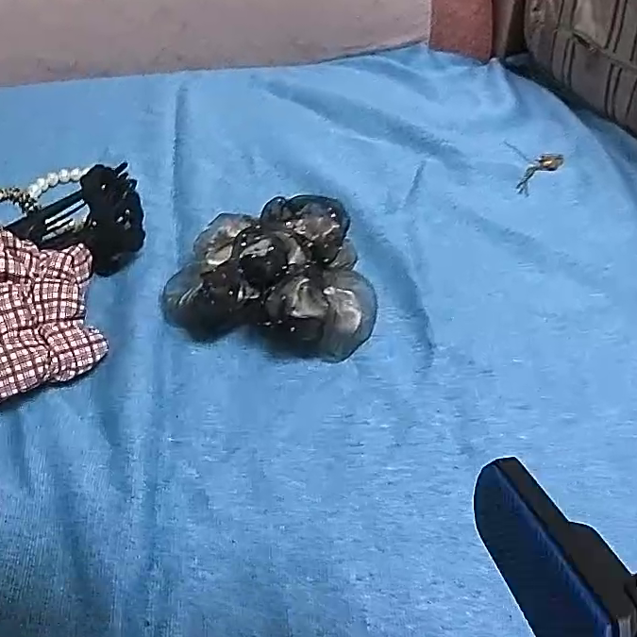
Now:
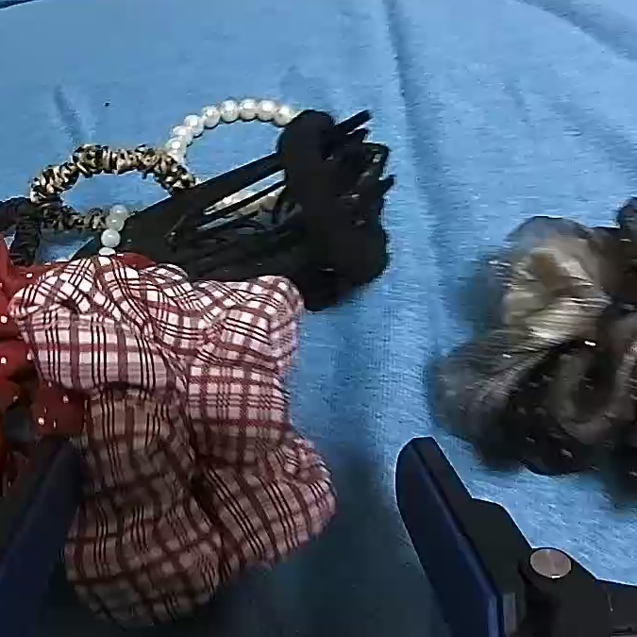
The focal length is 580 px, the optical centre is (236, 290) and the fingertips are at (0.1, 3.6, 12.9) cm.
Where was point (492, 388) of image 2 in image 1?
[188, 293]
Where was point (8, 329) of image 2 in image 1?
out of view
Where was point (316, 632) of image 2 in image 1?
[100, 415]
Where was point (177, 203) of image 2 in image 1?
[30, 219]
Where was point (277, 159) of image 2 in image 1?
[81, 193]
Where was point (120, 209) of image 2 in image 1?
out of view
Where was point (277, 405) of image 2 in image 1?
[75, 301]
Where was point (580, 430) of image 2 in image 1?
[233, 310]
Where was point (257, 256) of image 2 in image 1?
[70, 239]
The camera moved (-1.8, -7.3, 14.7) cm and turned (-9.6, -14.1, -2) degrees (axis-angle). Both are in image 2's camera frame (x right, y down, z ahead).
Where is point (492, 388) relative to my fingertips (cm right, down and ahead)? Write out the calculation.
Match in image 1: (188, 293)
Lens distortion: large, but it mostly cancels out here
Without the rotation = (188, 293) rotated by (9.6, 14.1, 2) degrees = (334, 195)
Parallax in y = 195 − 388 = -193 px
Pixels from centre = 195 − 290 = -95 px
Depth = (focal length × move down − pixels from centre × move ahead) / parallax = (580 × (-7.3) − (-95) × 14.7) / (-193) = (-4234 − (-1396.5)) / (-193) = -2837.5 / (-193) = 14.7 cm
Right of the camera ≈ 7.0 cm
Down from the camera ≈ 2.7 cm
From the fingertips = (right, down, depth) − fingertips = (7.0, 2.7, 14.7) − (0.1, 3.6, 12.9) = (6.9, -0.9, 1.8) cm
Between the fingers? no
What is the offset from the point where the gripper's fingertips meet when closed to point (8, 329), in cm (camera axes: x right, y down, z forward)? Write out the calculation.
Match in image 1: out of view, so can't triangulate
Depth ≈ 13.9 cm
Right of the camera ≈ -5.8 cm
Down from the camera ≈ 1.0 cm
From the fingertips = (right, down, depth) − fingertips = (-5.8, 1.0, 13.9) − (0.1, 3.6, 12.9) = (-5.9, -2.6, 1.0) cm
Between the fingers? no
